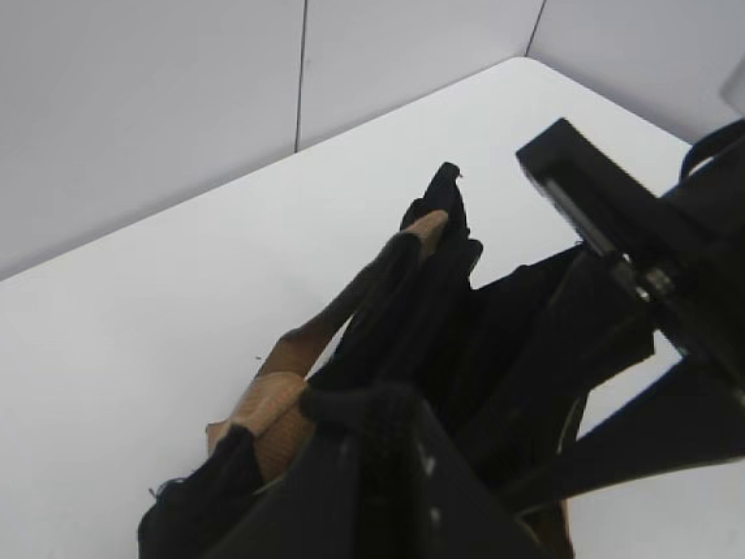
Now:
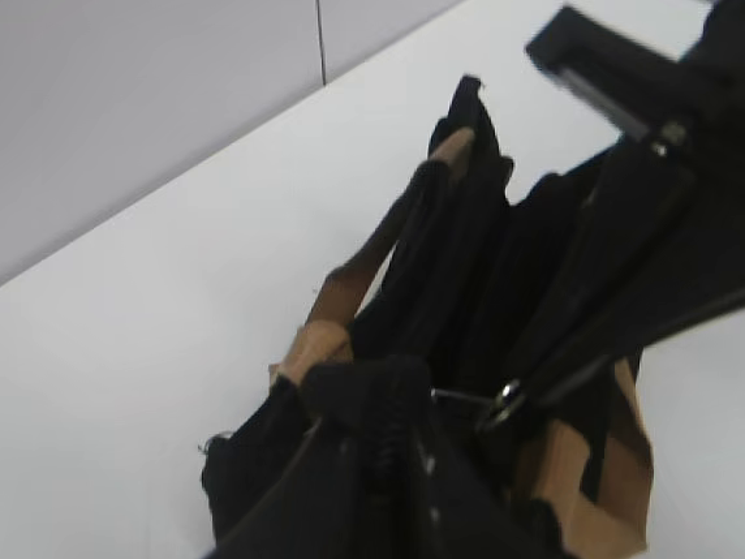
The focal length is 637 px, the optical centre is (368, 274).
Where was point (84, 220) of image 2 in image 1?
[32, 254]
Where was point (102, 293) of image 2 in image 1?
[40, 333]
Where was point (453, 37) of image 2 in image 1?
[425, 125]
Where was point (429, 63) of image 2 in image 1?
[400, 146]
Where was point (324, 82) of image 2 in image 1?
[296, 149]
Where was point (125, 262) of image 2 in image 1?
[70, 303]
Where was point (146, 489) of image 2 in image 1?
[56, 550]
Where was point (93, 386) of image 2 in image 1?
[15, 431]
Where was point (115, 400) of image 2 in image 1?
[36, 450]
